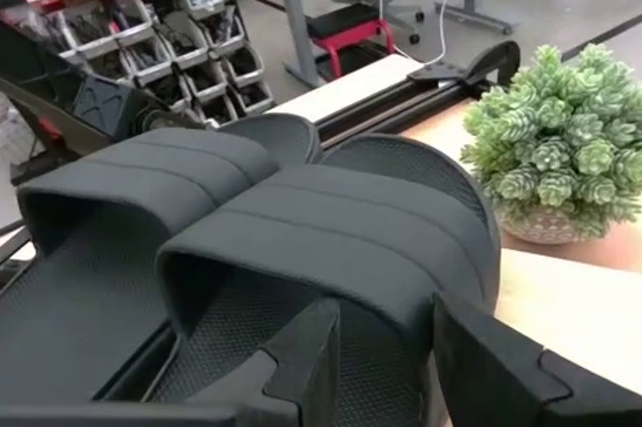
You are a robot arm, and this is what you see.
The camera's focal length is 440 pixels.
right or left: where does the strap near (362, 234) have to go to get to the black slide near (47, 348)? Answer: left
With a forward move of 1 cm, do the fingertips end up beyond where they'd be level with the strap near (362, 234)? Answer: no
To bring the strap near (362, 234) over to the black slide near (47, 348), does the robot need to move it down or up in the image? Answer: down
